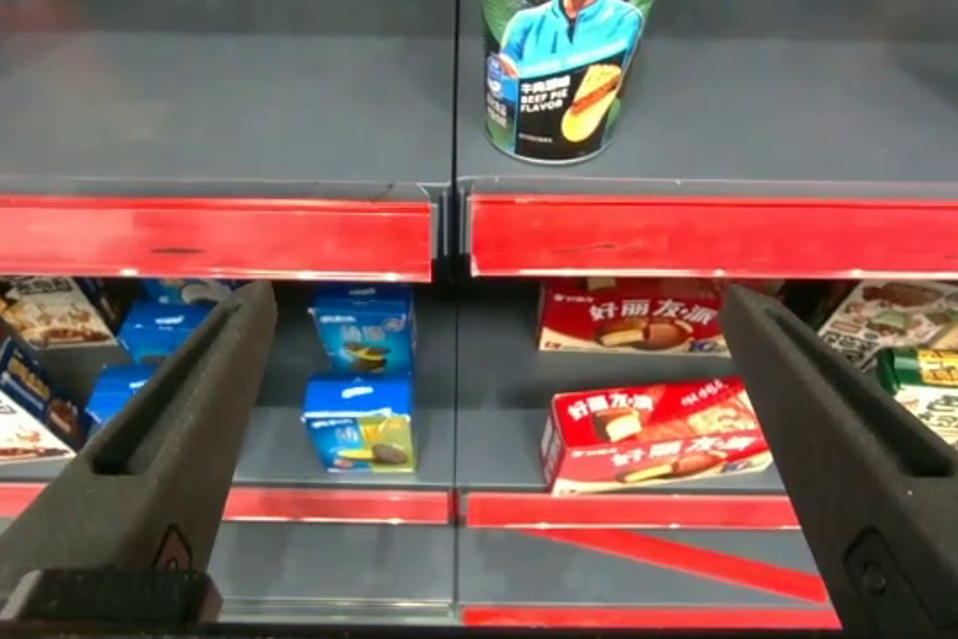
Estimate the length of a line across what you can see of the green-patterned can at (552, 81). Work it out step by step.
True size ≈ 6.1 cm
Edge pixels: (486, 81), (623, 81)
Apparent size = 623 − 486 = 137 px
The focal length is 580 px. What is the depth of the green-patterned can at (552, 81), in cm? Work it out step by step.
Distance = focal length × true size ÷ apparent size = 580 × 6.1 ÷ 137 = 25.8 cm
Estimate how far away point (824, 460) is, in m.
0.089
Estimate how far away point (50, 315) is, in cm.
62.0
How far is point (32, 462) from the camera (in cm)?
58.8
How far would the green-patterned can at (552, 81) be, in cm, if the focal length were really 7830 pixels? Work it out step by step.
Distance = focal length × true size ÷ apparent size = 7830 × 6.1 ÷ 137 = 348.6 cm
